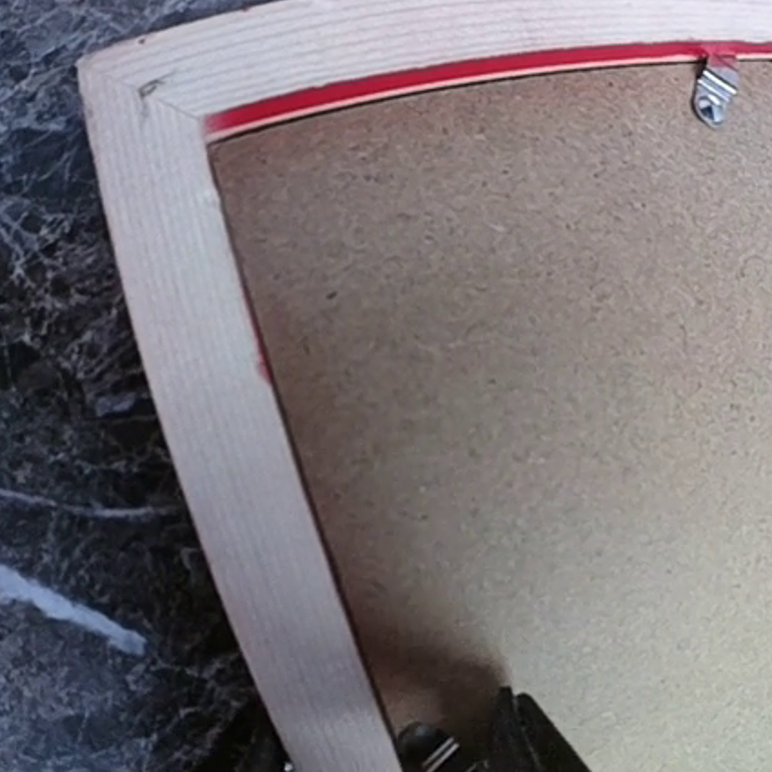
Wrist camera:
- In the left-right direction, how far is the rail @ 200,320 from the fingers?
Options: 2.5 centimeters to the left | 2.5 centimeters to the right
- 2.5 centimeters to the left
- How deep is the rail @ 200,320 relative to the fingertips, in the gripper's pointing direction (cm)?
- 1.2 centimeters
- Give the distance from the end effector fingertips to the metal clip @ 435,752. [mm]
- 12 millimeters
